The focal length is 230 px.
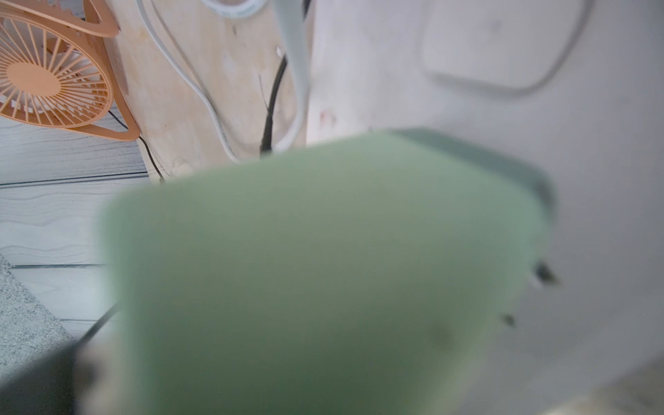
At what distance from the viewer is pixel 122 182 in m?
0.437

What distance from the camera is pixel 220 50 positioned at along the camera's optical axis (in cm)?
12.7

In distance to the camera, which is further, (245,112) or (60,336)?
(60,336)

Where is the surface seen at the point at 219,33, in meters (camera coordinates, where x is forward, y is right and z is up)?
(0.122, -0.057, 0.088)

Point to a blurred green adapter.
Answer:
(323, 269)

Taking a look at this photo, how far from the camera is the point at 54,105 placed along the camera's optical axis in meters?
0.277

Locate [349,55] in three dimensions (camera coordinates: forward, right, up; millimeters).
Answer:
(69, 7, 44)

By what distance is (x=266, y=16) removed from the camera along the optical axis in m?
0.091

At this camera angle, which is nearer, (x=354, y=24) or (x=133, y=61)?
(x=354, y=24)

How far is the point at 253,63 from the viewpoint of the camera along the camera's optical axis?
0.110 meters

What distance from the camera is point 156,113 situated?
244 mm

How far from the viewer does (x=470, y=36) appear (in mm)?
49

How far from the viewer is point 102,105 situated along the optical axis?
0.294m

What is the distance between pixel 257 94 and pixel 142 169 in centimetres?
43.6

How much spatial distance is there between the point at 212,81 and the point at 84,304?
25.66 inches

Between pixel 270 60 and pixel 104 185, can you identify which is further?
pixel 104 185

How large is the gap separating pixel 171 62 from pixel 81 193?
42.9cm

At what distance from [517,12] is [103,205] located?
61.1 cm
